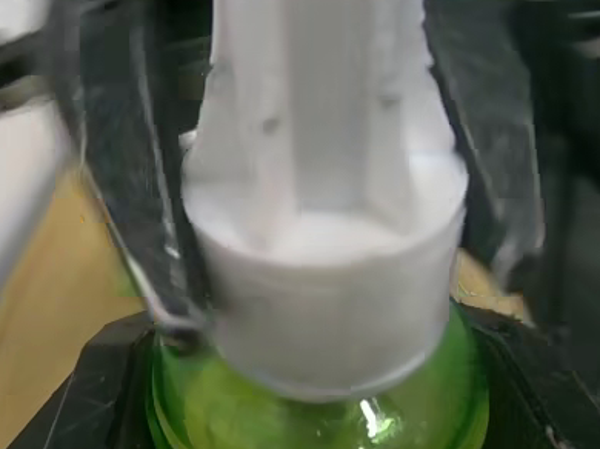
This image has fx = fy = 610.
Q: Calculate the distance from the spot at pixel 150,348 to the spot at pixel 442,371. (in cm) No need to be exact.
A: About 3 centimetres.
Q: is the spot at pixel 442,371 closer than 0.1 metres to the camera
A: Yes.
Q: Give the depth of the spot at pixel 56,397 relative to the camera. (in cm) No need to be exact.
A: About 6 centimetres.
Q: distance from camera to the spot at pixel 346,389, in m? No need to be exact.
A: About 0.06 metres.
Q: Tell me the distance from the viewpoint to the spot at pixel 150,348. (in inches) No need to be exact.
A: About 3 inches.
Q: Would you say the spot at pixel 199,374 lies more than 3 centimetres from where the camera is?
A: Yes.
